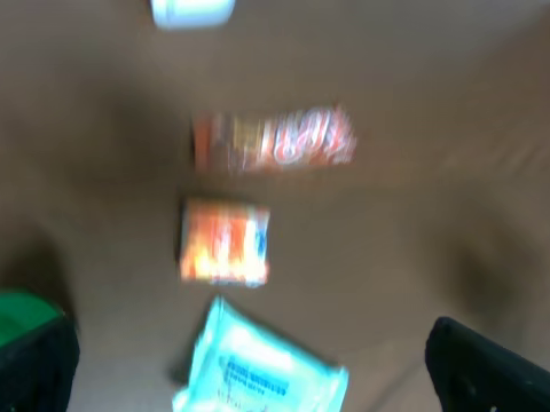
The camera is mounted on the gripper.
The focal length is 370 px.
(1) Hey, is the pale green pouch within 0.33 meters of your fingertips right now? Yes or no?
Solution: Yes
